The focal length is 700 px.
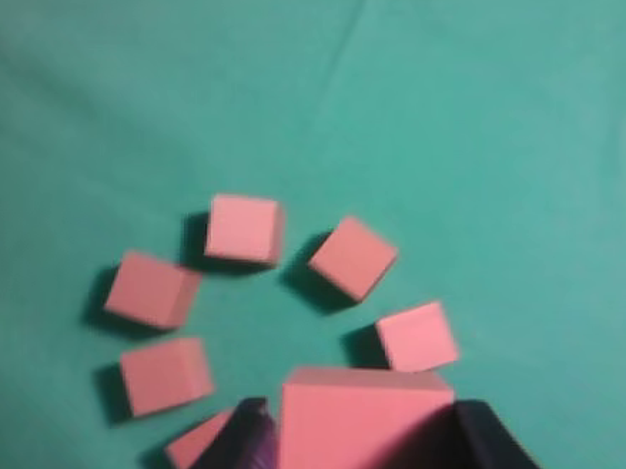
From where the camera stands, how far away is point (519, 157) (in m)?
0.36

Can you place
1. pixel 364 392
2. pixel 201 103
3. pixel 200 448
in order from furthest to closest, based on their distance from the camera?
pixel 201 103, pixel 200 448, pixel 364 392

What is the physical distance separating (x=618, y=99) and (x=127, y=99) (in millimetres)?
260

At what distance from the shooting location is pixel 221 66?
38.5cm

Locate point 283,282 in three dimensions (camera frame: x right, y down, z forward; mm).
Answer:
(-15, 25, 362)

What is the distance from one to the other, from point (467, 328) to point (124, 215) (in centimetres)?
18.8

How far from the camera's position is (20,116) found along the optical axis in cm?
39.9

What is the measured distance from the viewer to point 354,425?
11.5 centimetres

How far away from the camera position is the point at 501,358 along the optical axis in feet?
1.12

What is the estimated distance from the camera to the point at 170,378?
0.33m

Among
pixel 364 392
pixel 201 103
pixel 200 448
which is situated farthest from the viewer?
pixel 201 103

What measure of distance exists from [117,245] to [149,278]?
0.149ft

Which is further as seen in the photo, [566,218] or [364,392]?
[566,218]

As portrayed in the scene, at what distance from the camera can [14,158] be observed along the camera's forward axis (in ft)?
1.30

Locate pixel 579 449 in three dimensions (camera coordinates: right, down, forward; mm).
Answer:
(129, 104, 331)

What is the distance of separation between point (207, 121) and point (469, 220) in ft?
0.49

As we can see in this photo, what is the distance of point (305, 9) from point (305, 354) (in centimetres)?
18.6

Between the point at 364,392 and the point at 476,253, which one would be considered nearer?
the point at 364,392

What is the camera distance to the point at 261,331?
359 millimetres

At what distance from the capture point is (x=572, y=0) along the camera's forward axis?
0.37 m

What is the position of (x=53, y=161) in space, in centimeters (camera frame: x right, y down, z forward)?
(-13.9, -3.9, 39.1)

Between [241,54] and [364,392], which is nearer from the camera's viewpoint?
[364,392]
